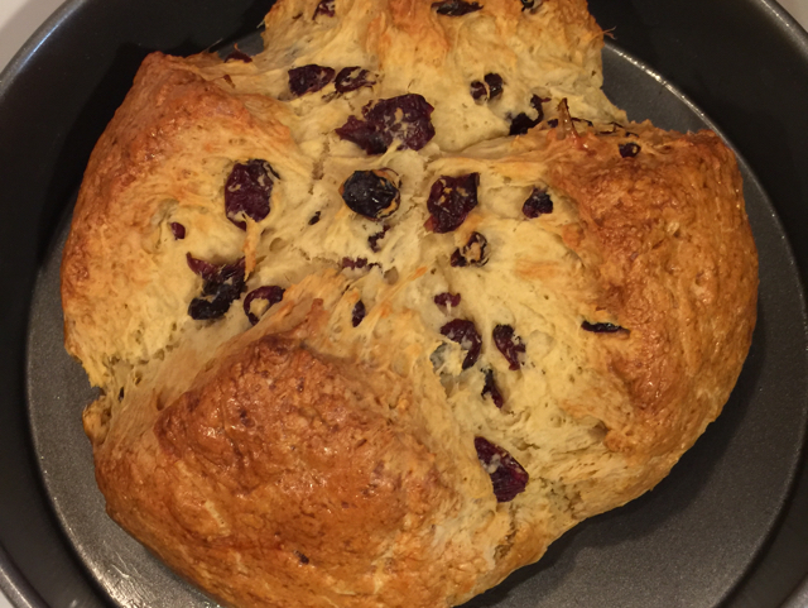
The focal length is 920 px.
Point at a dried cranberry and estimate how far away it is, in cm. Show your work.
Location: (390, 124)
Edge pixels: (337, 134), (431, 114)
Apparent size = √((431 - 337)² + (134 - 114)²) = 96 px
True size ≈ 2.5 cm
Distance = focal length · true size / apparent size = 920 · 2.5 / 96 = 24.0 cm
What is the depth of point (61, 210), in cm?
30.1
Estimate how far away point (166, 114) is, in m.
0.239
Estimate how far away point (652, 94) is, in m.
0.317
